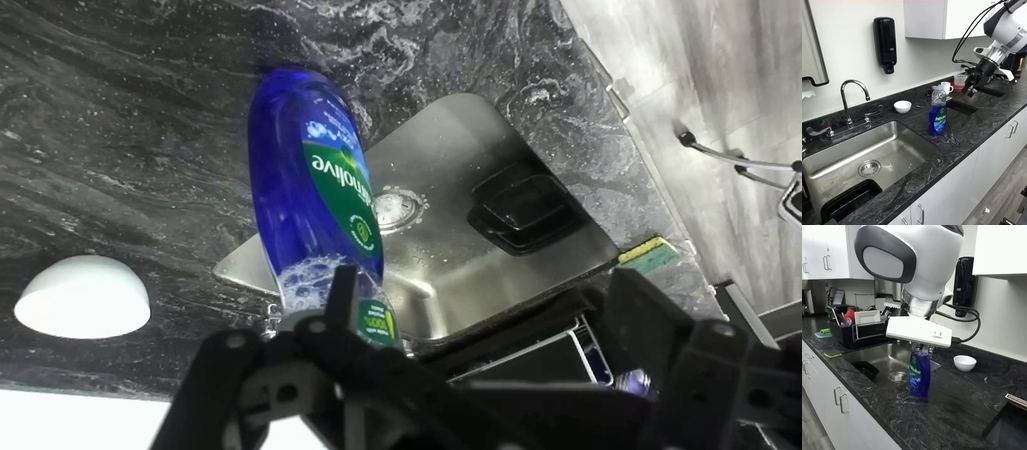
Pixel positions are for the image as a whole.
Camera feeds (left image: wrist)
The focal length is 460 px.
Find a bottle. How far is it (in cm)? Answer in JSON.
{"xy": [306, 180], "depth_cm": 27.4}
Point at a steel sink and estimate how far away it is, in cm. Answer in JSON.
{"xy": [451, 266], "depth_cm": 94.5}
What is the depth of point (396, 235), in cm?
82.0
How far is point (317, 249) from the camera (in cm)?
25.7
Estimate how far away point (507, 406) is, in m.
0.091
